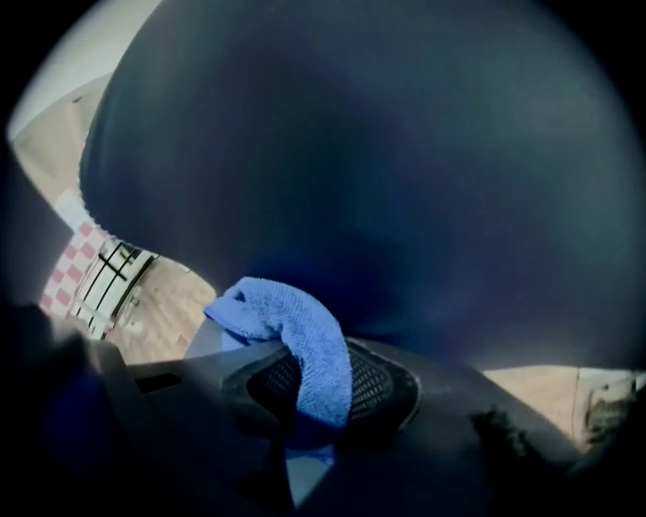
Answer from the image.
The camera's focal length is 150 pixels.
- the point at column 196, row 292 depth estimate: 81 cm.
